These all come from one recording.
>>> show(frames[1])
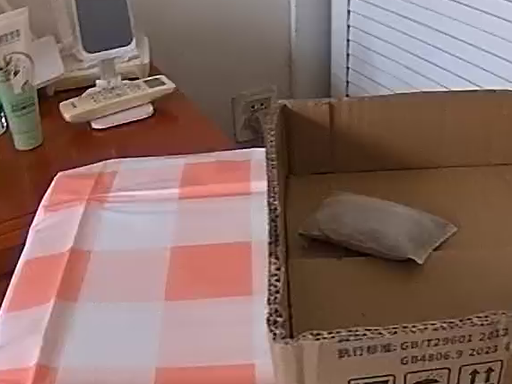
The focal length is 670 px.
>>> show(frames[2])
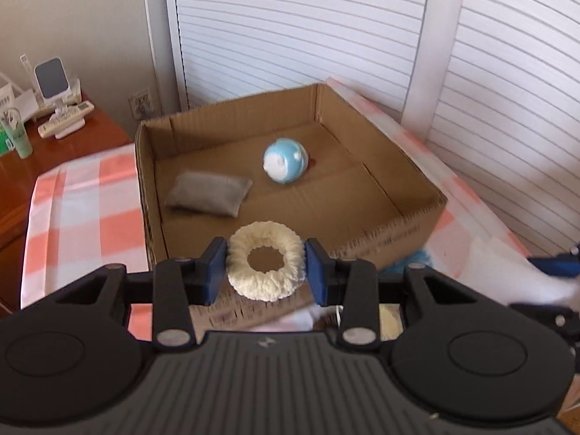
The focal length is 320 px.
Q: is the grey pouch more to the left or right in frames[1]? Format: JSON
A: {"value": "right"}
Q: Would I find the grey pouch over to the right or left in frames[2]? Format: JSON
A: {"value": "left"}
